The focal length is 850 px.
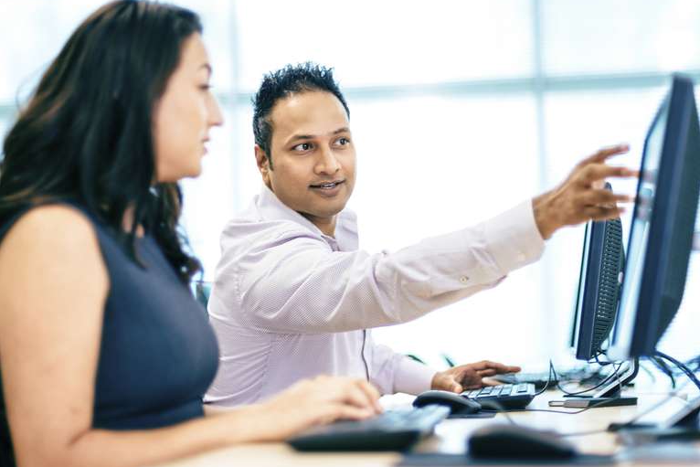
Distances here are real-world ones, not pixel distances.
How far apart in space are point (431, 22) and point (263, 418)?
428 cm

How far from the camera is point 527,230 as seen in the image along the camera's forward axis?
1.39 metres

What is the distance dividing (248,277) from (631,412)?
794 mm

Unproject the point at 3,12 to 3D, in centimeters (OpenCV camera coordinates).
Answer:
(-222, -142, 539)

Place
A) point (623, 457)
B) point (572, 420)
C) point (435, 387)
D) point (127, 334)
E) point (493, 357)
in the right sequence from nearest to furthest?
point (623, 457) → point (127, 334) → point (572, 420) → point (435, 387) → point (493, 357)

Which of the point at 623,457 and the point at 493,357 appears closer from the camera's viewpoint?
the point at 623,457

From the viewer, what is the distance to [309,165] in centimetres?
209

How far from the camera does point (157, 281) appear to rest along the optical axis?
1155mm

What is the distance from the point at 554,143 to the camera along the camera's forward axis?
192 inches

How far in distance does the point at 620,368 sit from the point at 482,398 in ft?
2.43

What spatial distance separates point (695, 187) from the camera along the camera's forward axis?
4.18 ft

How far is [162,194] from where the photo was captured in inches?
56.1

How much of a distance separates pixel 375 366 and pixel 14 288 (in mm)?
1394

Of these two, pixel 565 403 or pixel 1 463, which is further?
pixel 565 403

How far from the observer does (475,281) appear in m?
1.48

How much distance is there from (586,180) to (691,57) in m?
3.89

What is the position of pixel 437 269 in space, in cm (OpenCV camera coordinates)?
(15, 6, 148)

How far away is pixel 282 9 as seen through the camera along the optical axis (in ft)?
16.9

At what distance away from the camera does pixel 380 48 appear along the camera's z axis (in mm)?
5053

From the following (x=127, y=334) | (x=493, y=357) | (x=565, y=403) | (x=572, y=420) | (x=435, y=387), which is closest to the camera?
(x=127, y=334)

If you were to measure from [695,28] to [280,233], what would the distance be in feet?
12.4

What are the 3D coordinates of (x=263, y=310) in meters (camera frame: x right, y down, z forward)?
(-0.18, 0.16, 1.75)

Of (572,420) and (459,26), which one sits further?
(459,26)
